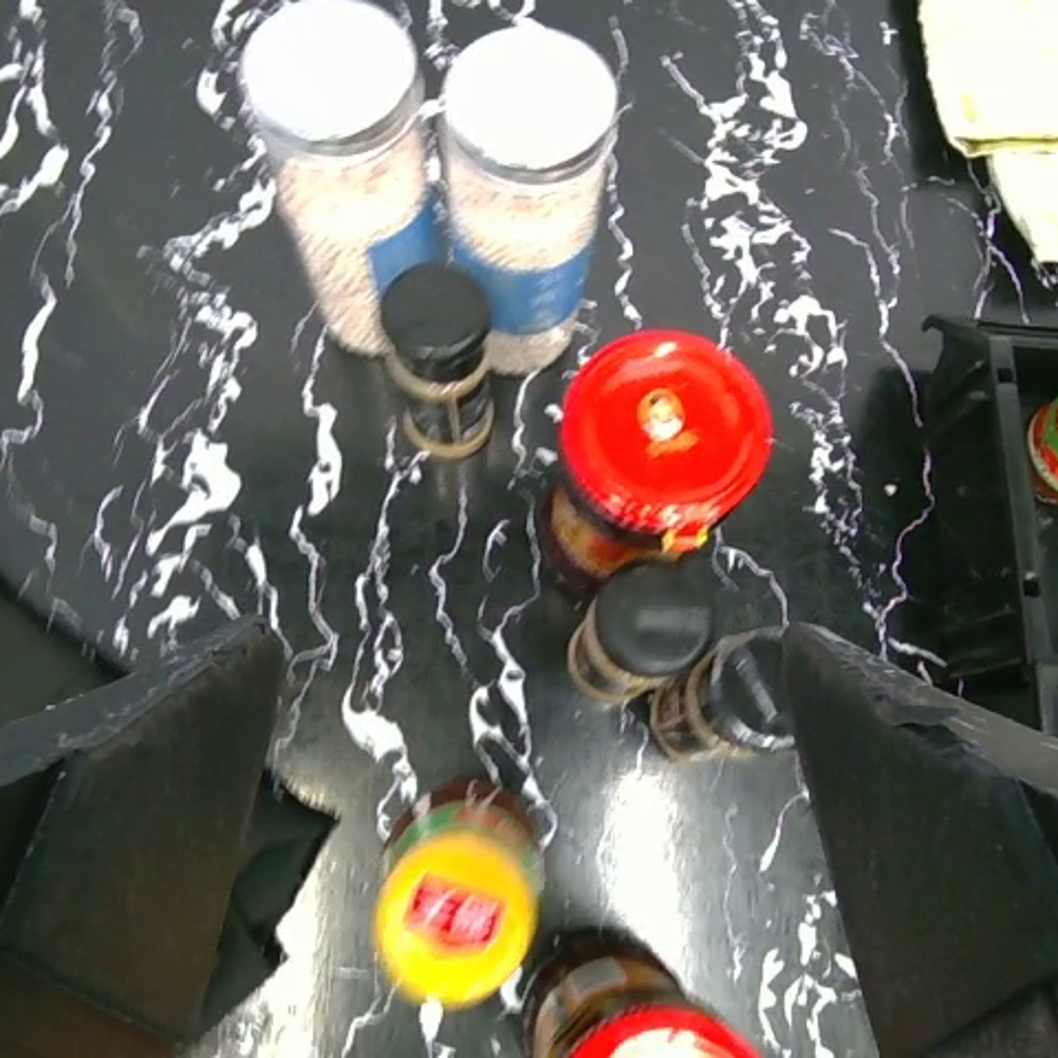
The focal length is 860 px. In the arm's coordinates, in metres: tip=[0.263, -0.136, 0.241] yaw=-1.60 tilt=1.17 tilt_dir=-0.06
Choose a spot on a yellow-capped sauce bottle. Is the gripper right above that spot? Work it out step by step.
Yellow-capped sauce bottle: pixel (459, 904)
Spot straight below the gripper: (501, 741)
Gap right in the picture ~ -0.012 m
Gap up in the picture ~ -0.046 m
Picture right, in the arm's axes = (cos(yaw), sin(yaw)) = (cos(-1.60), sin(-1.60)) = (-0.029, -1.000)
Picture up, in the arm's axes = (-sin(yaw), cos(yaw)) = (1.000, -0.029)
Move = gap right * picture right + gap up * picture up = -0.012 * (-0.029, -1.000) + (-0.046) * (1.000, -0.029) = (-0.046, 0.013) m
New position = tip + move = (0.263, -0.136) + (-0.046, 0.013) = (0.217, -0.123) m
Distance to move = sqrt((-0.046)**2 + 0.013**2) = 0.048 m
Lined up (within 0.02 m)? 0.048 >= 0.02, so no
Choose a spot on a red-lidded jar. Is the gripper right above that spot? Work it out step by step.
Red-lidded jar: pixel (664, 435)
Spot straight below the gripper: (501, 741)
Gap right in the picture ~ 0.046 m
Gap up in the picture ~ 0.083 m
Picture right, in the arm's axes = (cos(yaw), sin(yaw)) = (cos(-1.60), sin(-1.60)) = (-0.029, -1.000)
Picture up, in the arm's axes = (-sin(yaw), cos(yaw)) = (1.000, -0.029)
Move = gap right * picture right + gap up * picture up = 0.046 * (-0.029, -1.000) + 0.083 * (1.000, -0.029) = (0.082, -0.048) m
New position = tip + move = (0.263, -0.136) + (0.082, -0.048) = (0.345, -0.184) m
Distance to move = sqrt(0.082**2 + (-0.048)**2) = 0.095 m
Lined up (within 0.02 m)? 0.095 >= 0.02, so no
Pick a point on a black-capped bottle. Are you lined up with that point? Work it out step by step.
Black-capped bottle: pixel (435, 303)
Spot straight below the gripper: (501, 741)
Gap right in the picture ~ -0.029 m
Gap up in the picture ~ 0.146 m
Picture right, in the arm's axes = (cos(yaw), sin(yaw)) = (cos(-1.60), sin(-1.60)) = (-0.029, -1.000)
Picture up, in the arm's axes = (-sin(yaw), cos(yaw)) = (1.000, -0.029)
Move = gap right * picture right + gap up * picture up = -0.029 * (-0.029, -1.000) + 0.146 * (1.000, -0.029) = (0.147, 0.025) m
New position = tip + move = (0.263, -0.136) + (0.147, 0.025) = (0.410, -0.111) m
Distance to move = sqrt(0.147**2 + 0.025**2) = 0.149 m
Lined up (within 0.02 m)? 0.149 >= 0.02, so no
